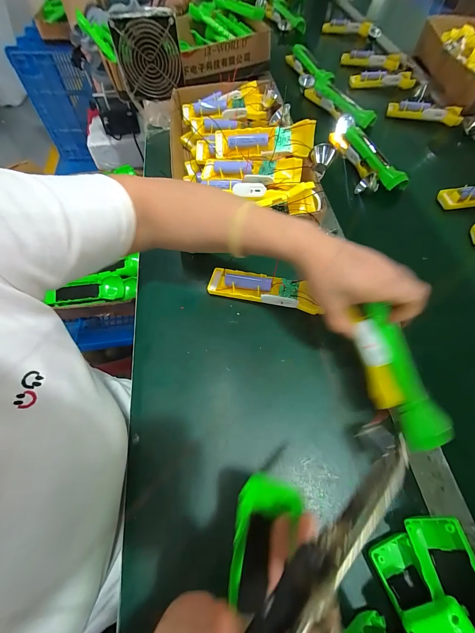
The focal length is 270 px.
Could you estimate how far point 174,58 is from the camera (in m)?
0.536

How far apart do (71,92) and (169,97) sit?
4.360 feet

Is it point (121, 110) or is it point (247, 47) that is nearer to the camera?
point (247, 47)

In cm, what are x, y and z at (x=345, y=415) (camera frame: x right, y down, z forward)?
(12.5, 11.6, 30.9)

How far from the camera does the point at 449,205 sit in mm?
488

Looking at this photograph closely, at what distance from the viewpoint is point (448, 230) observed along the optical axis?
1.645 ft

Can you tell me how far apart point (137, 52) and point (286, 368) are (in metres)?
0.641

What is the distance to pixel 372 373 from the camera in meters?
0.269

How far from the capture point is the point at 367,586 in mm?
237

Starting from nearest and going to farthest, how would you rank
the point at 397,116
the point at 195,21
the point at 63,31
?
the point at 397,116, the point at 195,21, the point at 63,31

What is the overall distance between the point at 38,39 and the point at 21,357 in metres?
1.926

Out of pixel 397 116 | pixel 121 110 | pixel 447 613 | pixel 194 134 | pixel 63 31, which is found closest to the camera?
pixel 447 613

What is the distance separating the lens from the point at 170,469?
28.7cm

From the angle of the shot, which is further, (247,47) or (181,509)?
(247,47)

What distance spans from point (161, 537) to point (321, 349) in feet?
0.870

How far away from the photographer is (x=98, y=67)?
95.8 cm

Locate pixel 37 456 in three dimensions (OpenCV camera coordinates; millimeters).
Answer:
(-138, 97, 187)

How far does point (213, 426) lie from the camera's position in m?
0.308

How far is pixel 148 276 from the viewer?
406mm

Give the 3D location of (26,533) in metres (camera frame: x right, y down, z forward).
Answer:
(-0.133, 0.138, 0.170)

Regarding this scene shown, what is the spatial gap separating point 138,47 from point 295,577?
2.521ft

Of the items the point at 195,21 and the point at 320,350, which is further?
the point at 195,21

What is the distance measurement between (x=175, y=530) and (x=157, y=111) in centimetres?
73.9
